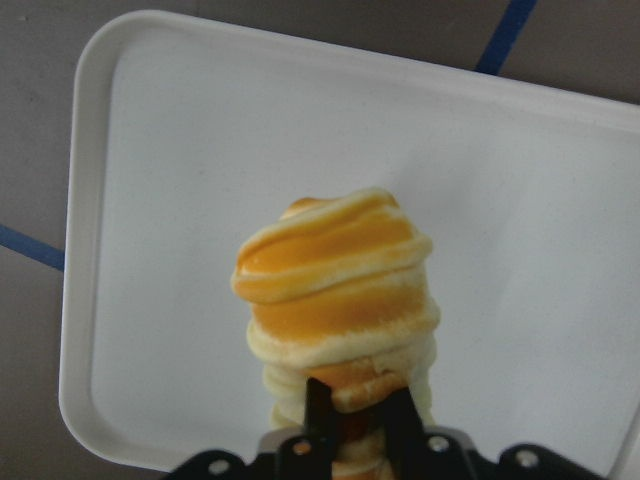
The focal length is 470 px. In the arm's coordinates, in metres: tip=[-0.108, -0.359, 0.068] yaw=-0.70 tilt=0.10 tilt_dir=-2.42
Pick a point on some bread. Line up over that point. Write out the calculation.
Bread: pixel (335, 289)
Spot straight below the gripper: (356, 407)
Offset right in the picture ≈ -0.006 m
Offset up in the picture ≈ 0.045 m
Picture right, in the arm's axes = (cos(yaw), sin(yaw)) = (cos(-0.70), sin(-0.70)) = (0.765, -0.644)
Picture up, in the arm's axes = (-sin(yaw), cos(yaw)) = (0.644, 0.765)
Move = offset right × picture right + offset up × picture up = -0.006 × (0.765, -0.644) + 0.045 × (0.644, 0.765) = (0.024, 0.038) m
Target = tip + move = (-0.108, -0.359) + (0.024, 0.038) = (-0.084, -0.321) m
Distance to move = √(0.024² + 0.038²) = 0.045 m
Lined up before the move (within 0.02 m)? 0.045 ≥ 0.02, so no
